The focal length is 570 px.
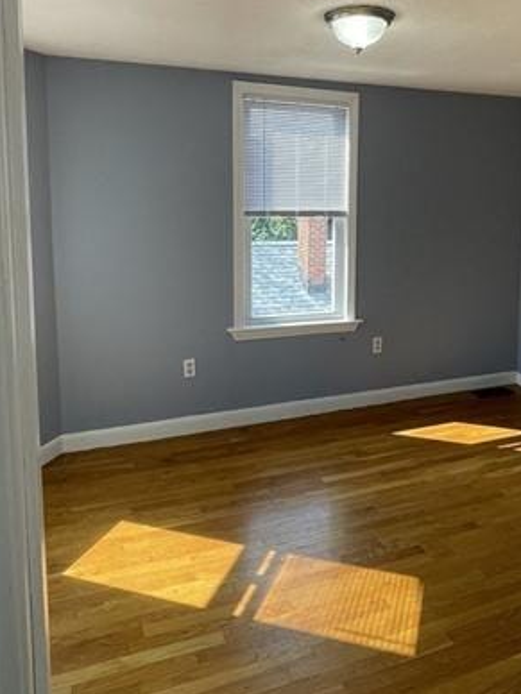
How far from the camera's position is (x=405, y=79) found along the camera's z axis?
3551mm

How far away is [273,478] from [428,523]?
0.89 meters

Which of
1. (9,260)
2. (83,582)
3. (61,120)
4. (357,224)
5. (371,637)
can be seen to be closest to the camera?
(9,260)

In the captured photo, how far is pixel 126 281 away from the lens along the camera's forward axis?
3576mm

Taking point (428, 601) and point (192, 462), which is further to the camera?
point (192, 462)

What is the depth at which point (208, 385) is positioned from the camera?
390 cm

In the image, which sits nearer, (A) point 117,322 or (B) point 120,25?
(B) point 120,25

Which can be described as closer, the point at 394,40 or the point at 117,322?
the point at 394,40

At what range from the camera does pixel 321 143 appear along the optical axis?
3.77 meters

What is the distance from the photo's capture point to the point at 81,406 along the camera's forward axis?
3.68 m

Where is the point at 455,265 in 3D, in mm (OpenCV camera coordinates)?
(1564, -670, 4350)

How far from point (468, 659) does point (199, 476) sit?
67.3 inches

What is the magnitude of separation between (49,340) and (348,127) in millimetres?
2371

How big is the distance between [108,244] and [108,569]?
5.88 feet

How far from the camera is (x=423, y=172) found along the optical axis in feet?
13.3

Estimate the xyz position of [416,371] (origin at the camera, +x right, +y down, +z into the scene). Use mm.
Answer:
(1240, 155, 4453)

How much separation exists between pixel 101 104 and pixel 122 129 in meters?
0.18

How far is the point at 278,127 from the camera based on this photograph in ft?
11.9

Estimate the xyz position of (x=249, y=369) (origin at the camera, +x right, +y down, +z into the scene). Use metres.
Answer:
(-0.05, 0.11, 3.97)

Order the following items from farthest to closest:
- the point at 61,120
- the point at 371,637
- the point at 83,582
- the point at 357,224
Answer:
the point at 357,224 > the point at 61,120 > the point at 83,582 > the point at 371,637

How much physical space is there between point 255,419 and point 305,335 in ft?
2.20

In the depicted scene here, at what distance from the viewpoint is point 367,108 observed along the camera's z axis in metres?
3.76

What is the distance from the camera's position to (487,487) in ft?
10.4
